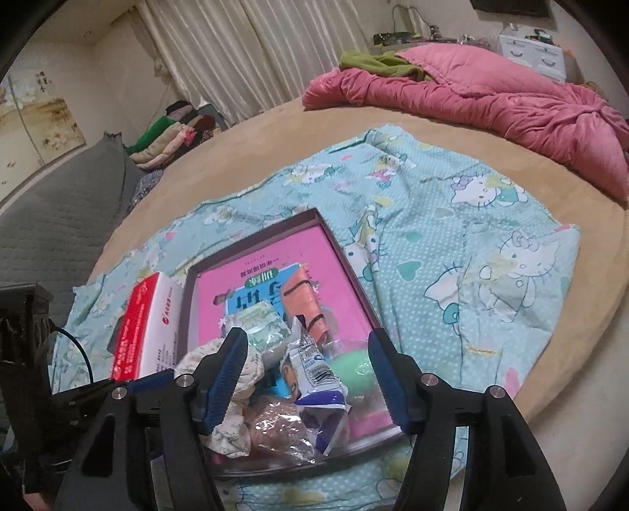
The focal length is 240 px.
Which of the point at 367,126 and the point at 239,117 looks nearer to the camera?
the point at 367,126

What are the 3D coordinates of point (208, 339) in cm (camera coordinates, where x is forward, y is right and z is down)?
(28.7, -13.2, 9.2)

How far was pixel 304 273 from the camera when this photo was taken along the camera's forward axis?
0.900 feet

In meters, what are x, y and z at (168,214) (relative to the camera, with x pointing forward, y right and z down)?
(0.694, -0.469, -0.182)

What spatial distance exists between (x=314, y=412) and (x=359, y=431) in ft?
0.23

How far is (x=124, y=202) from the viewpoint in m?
1.16

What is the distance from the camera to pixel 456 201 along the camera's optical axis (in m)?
0.28

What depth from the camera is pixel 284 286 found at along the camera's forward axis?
11.13 inches

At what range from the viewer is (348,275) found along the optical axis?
27.4cm

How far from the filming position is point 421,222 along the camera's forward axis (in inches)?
11.32

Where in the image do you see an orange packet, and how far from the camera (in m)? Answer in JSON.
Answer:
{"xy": [303, 303], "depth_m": 0.246}

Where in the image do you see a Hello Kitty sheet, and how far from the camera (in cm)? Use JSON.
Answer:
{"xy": [472, 252], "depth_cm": 22.8}

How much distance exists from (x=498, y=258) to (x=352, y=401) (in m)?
0.21

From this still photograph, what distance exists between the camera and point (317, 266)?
0.31 m

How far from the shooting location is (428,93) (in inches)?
18.93

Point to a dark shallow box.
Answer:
[341, 260]

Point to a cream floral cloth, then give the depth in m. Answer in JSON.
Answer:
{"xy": [251, 372], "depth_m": 0.171}

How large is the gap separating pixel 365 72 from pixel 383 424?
1.03 metres

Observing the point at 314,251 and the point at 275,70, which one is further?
the point at 275,70

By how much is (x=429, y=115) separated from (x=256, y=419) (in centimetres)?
73.8

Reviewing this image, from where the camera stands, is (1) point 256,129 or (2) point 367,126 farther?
(1) point 256,129

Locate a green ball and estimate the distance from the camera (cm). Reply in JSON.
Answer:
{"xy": [354, 370], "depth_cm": 16.7}
